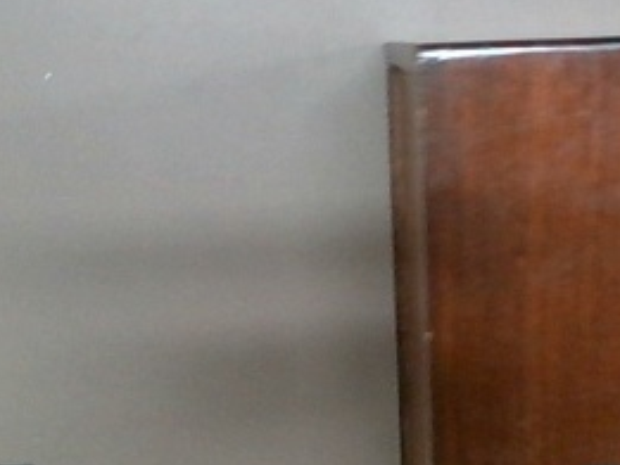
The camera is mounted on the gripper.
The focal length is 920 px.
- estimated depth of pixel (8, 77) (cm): 54.8
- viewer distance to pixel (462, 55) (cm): 33.8
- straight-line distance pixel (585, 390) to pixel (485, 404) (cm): 4.0
